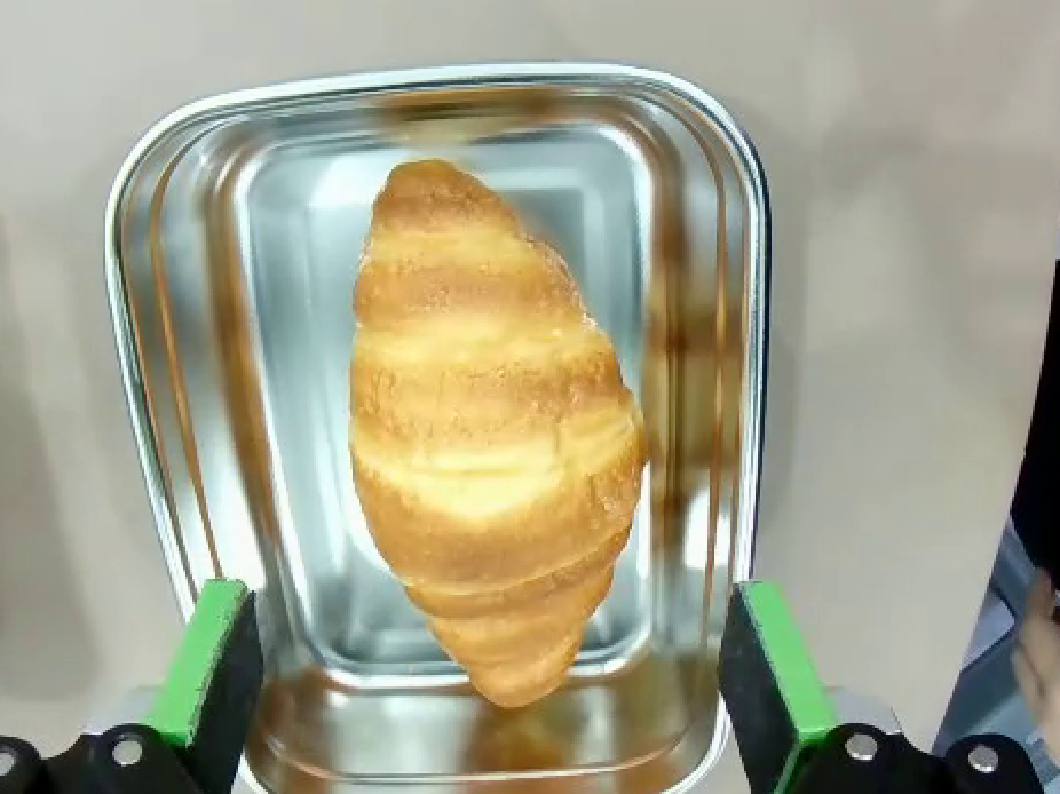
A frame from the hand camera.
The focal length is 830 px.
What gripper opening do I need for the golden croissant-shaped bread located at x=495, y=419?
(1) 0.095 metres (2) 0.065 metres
(2) 0.065 metres
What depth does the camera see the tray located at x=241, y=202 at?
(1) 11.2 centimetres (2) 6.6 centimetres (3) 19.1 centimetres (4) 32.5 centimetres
(3) 19.1 centimetres
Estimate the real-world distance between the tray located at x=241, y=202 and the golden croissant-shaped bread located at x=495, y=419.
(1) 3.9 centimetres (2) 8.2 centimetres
(2) 8.2 centimetres
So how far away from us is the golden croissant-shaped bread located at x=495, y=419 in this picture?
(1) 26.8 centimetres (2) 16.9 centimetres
(2) 16.9 centimetres
